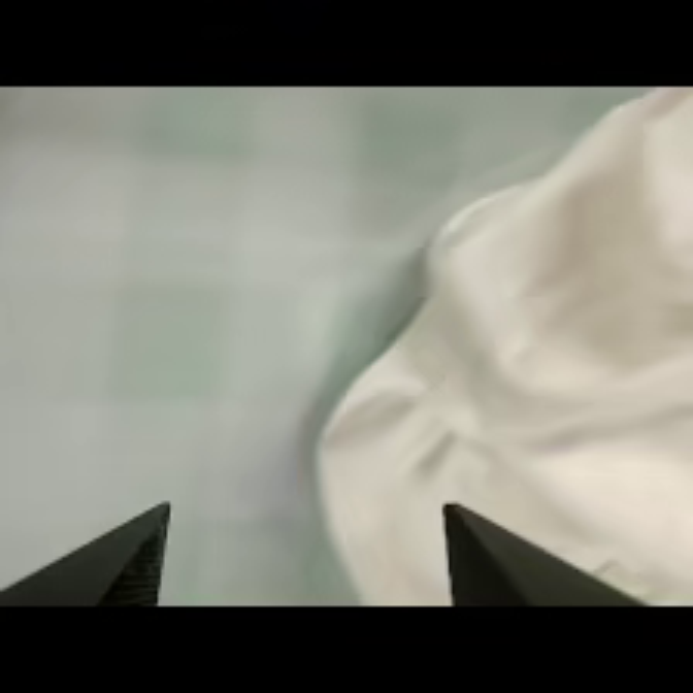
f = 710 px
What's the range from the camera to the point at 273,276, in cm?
Approximately 26.5 cm.
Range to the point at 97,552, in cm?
Roughly 15.8 cm.
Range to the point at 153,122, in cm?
Roughly 24.6 cm from the viewpoint.
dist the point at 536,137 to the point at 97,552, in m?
About 0.235 m, straight-line.
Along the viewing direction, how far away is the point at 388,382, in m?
It's roughly 0.278 m from the lens.
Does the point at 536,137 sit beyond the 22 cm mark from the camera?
Yes.
